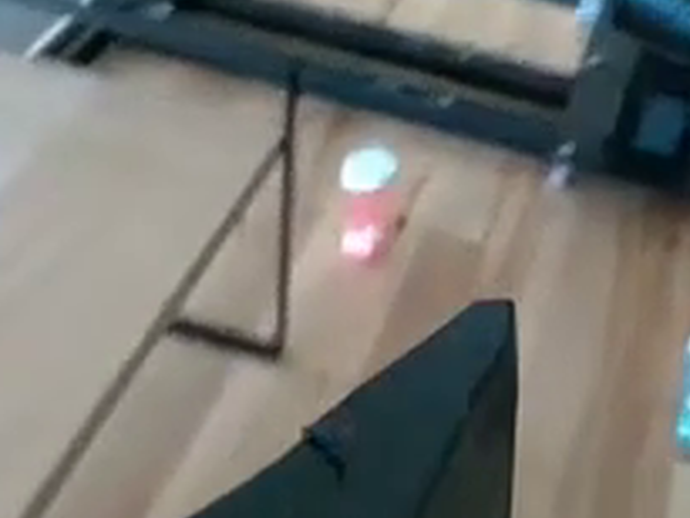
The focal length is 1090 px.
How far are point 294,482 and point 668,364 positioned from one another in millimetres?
538

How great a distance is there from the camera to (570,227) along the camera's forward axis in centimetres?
65.1

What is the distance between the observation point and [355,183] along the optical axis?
0.667 m

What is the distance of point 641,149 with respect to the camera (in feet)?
2.184

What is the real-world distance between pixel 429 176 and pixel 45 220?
29.9 cm

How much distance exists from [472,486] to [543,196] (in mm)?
604

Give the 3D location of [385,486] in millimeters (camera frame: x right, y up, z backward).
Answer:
(3, -14, -70)

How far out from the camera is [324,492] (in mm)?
70

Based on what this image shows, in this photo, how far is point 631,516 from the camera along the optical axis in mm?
512

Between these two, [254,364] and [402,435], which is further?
[254,364]

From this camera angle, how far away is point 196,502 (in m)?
0.519

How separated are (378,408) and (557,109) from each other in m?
0.655

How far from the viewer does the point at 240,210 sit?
0.440m

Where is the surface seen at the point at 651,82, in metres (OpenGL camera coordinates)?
(0.187, 0.108, -0.643)

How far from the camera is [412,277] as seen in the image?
61.8 centimetres

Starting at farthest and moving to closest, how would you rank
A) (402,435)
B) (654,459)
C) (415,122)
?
1. (415,122)
2. (654,459)
3. (402,435)

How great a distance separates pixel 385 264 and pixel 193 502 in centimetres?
17.4

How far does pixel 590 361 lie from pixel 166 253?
0.258 meters

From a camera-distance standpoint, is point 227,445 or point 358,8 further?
point 358,8

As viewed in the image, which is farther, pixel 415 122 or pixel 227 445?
pixel 415 122

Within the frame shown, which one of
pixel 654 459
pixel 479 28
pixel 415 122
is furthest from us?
pixel 479 28

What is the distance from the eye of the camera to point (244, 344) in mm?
582

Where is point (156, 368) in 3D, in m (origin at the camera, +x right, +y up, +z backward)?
(-0.088, -0.052, -0.571)
